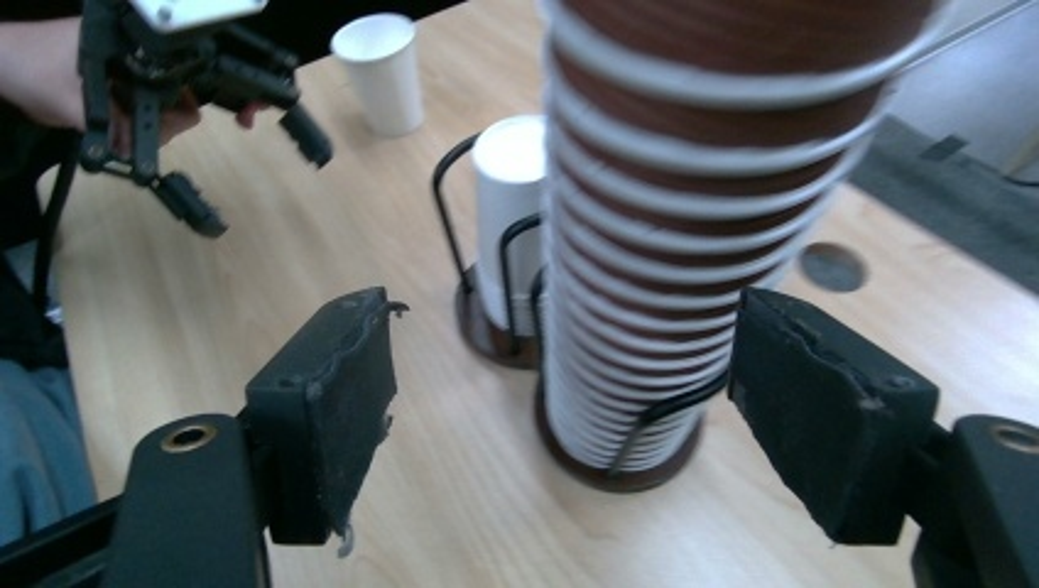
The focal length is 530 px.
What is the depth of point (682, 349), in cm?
20.2
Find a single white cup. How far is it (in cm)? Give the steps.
Position in the image: (383, 74)
Opposite edges: (351, 78), (417, 72)
Span in pixels = √((417 − 351)² + (78 − 72)²) = 66 px
Real span ≈ 6.0 cm
Distance = focal length × real span ÷ span in pixels = 530 × 6.0 ÷ 66 = 48.2 cm
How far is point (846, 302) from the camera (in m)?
0.387
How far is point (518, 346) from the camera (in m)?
0.361
